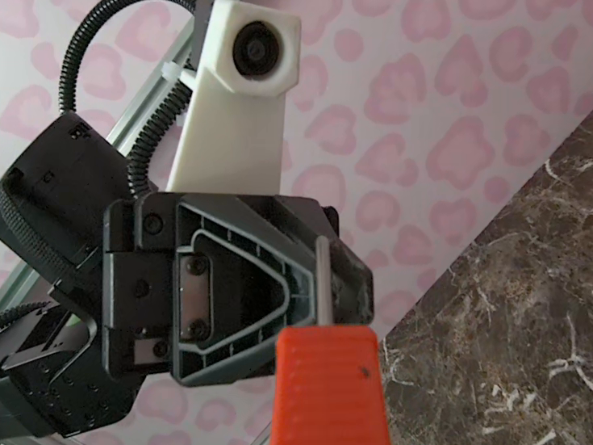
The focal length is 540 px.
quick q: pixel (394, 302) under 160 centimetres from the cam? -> Yes.
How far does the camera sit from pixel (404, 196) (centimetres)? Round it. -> 70 centimetres.
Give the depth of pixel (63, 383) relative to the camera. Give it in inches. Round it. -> 12 inches.
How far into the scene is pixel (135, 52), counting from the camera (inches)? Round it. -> 25 inches.
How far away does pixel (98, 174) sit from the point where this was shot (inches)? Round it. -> 11 inches.
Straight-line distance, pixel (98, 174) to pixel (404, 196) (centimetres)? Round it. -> 49 centimetres.
